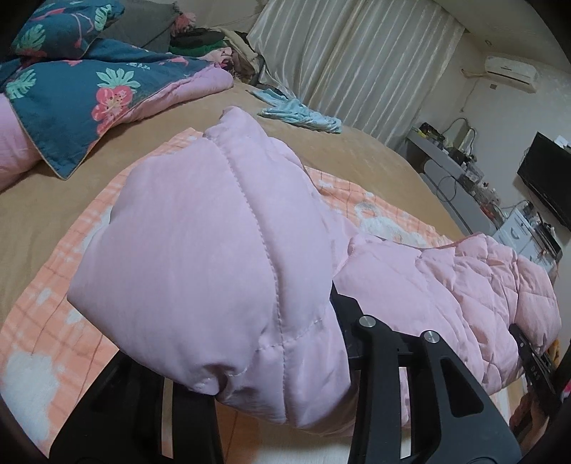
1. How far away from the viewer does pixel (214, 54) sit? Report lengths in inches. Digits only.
49.3
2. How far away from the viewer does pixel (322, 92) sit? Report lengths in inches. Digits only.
85.1
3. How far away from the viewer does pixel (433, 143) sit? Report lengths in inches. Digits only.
86.0
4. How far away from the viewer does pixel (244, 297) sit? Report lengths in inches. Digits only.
2.2
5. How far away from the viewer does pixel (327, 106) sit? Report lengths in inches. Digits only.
89.2
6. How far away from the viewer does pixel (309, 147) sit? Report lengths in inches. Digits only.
29.0
